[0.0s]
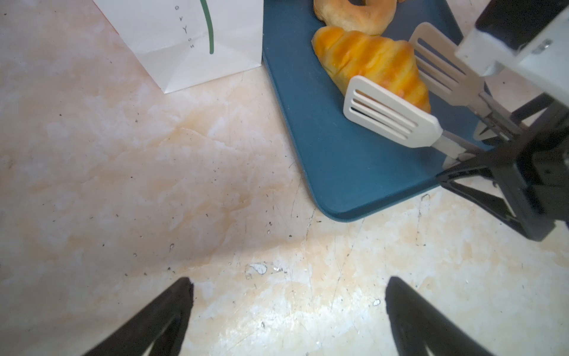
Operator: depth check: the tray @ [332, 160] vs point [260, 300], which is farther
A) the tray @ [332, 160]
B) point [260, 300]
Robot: A
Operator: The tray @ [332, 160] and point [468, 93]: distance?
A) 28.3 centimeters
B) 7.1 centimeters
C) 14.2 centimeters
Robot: C
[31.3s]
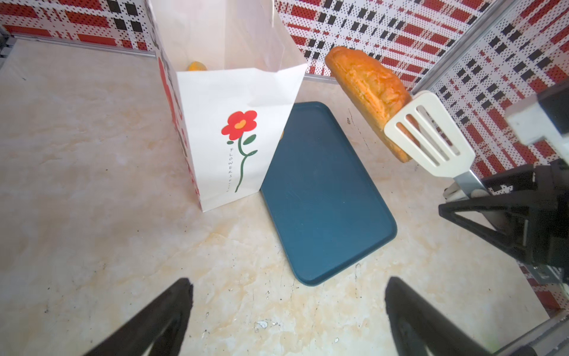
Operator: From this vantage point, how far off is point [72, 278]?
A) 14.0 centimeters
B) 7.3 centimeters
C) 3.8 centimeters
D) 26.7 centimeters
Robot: D
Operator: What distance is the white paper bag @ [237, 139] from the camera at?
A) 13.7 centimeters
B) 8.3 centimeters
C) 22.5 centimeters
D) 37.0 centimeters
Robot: C
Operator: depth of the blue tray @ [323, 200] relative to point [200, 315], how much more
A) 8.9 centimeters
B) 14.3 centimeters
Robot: B
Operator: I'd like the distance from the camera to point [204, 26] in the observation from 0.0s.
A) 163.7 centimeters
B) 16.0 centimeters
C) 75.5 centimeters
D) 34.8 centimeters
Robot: B
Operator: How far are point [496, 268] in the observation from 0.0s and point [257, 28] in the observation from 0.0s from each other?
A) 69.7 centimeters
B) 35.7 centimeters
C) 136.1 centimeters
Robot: B
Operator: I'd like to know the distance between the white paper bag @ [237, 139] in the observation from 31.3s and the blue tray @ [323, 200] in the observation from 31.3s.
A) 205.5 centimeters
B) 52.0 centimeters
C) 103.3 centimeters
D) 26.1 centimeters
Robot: D
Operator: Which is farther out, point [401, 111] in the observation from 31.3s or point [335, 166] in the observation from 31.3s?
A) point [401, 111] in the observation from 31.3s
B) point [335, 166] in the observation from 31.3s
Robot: B
